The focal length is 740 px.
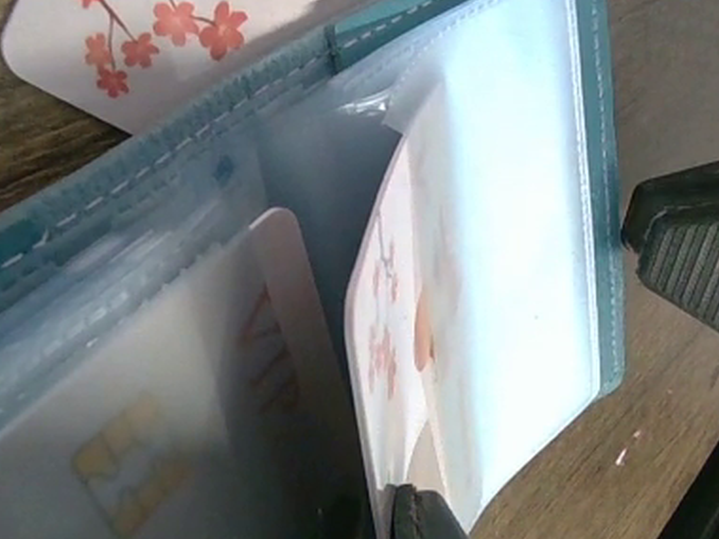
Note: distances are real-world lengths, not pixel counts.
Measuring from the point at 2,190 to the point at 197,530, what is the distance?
1.68 inches

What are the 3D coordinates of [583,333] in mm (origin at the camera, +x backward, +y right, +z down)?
(-146, 45, 13)

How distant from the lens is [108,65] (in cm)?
7.4

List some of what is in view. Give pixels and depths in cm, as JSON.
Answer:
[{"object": "chip", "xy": [133, 460], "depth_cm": 7.7}, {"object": "card holder", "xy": [600, 167], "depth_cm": 13.4}]

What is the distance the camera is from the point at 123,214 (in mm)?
74

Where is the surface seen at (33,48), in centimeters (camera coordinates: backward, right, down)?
(-6.8, -3.0, -2.0)

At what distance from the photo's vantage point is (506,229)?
120mm

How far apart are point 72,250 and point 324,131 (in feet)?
0.112

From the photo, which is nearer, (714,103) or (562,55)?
(562,55)

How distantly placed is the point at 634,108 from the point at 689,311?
1.96 inches

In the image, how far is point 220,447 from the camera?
0.280 feet

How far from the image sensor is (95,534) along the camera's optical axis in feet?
0.244

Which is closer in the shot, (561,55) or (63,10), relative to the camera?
(63,10)

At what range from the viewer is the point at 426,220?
0.104m

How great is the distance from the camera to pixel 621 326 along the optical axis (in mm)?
155

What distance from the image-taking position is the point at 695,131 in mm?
197
